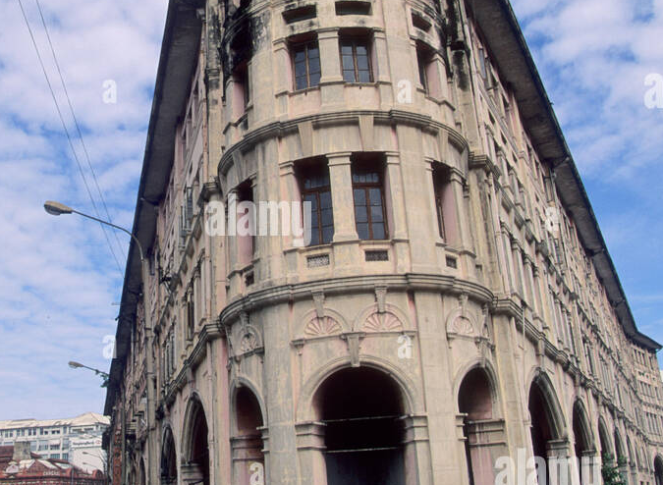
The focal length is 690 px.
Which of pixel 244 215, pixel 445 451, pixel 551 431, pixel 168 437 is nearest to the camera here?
pixel 445 451

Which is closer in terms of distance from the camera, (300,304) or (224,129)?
(300,304)

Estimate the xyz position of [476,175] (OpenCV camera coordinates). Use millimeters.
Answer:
(4596, -2137, 22929)

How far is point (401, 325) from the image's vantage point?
18.1 m

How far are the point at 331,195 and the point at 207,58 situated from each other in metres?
8.50

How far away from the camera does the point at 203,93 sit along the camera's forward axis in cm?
2565

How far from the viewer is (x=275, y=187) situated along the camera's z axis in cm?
1955

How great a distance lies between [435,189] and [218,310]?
25.2 feet

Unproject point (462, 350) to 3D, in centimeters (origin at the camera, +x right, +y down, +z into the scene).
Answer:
(342, 287, 1878)

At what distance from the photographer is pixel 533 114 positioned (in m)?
37.7

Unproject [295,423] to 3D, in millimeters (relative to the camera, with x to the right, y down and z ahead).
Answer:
(-937, 4589, 17351)

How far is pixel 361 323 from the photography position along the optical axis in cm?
1798

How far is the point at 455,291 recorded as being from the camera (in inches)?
749

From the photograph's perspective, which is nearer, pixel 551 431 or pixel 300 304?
pixel 300 304

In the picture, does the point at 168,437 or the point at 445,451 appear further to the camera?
the point at 168,437

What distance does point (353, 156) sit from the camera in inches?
780

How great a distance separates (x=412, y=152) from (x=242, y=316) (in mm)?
6661

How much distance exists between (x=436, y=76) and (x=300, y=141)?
17.5 feet

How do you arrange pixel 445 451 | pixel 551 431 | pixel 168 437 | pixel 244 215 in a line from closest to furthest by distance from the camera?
1. pixel 445 451
2. pixel 244 215
3. pixel 551 431
4. pixel 168 437

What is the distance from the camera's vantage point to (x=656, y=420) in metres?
73.7

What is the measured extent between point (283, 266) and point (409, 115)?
5.59 metres

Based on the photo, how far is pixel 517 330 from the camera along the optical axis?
22.6 meters

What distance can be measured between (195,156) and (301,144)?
9070 millimetres
